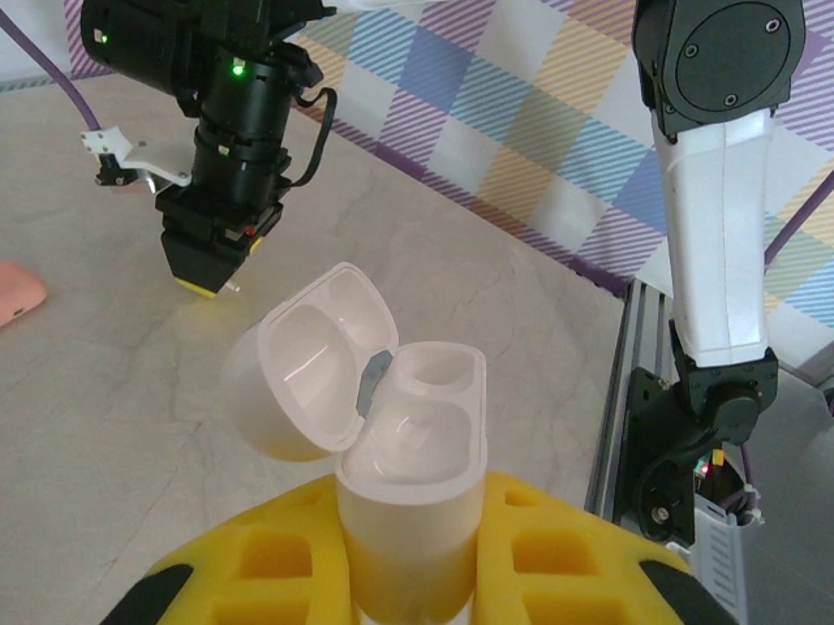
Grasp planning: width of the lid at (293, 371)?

22 millimetres

